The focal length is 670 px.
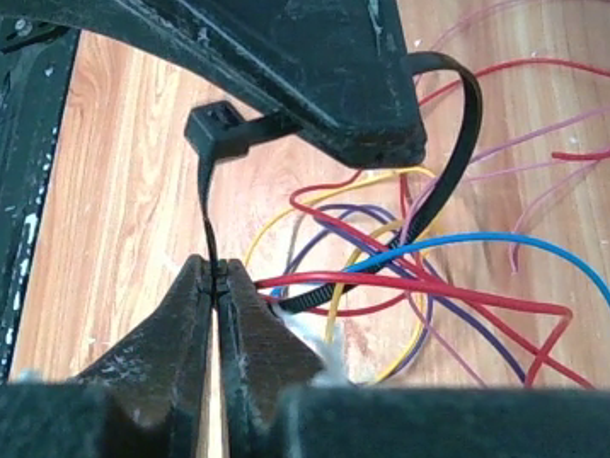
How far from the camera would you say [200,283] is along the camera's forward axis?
0.409 feet

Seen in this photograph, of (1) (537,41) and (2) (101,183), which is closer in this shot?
(1) (537,41)

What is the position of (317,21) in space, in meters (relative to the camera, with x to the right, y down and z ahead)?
(0.002, -0.033, 0.103)

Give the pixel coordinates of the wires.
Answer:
(481, 295)

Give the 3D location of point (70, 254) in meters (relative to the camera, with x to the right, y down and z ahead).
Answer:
(-0.137, 0.015, 0.375)

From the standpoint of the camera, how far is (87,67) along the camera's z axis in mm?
434

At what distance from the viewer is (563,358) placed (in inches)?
9.80

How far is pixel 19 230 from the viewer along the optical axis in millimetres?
404

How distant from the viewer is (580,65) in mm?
286

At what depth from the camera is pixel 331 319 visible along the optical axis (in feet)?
0.92

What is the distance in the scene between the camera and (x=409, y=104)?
0.320 feet

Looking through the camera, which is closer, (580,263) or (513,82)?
(580,263)

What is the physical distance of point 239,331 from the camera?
100 mm

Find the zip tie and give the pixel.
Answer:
(469, 131)

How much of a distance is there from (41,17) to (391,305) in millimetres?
188

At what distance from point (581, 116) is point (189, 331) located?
227 mm

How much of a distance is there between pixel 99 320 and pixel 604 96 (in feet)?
0.85

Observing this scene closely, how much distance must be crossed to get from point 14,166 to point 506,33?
1.043 ft

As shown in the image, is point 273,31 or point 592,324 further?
point 592,324
